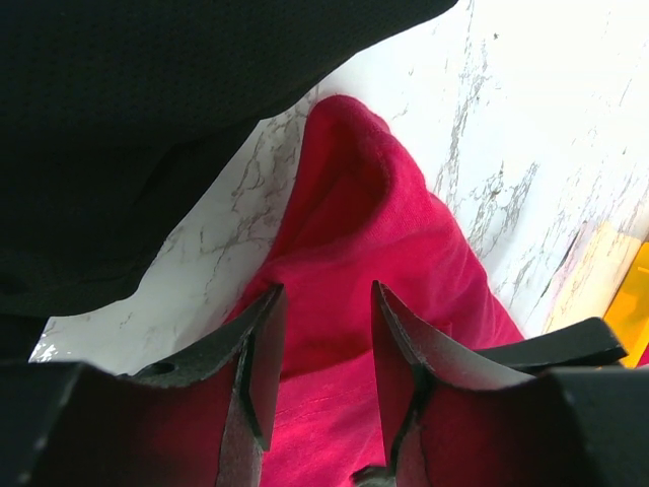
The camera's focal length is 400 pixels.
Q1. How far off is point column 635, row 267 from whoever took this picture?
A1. 615 millimetres.

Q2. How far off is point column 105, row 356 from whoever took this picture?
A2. 119 millimetres.

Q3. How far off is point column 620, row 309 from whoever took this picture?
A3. 605 millimetres.

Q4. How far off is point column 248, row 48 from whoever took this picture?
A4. 71 millimetres.

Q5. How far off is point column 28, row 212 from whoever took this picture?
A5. 61 millimetres.

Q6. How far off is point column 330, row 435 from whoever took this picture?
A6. 195 millimetres.

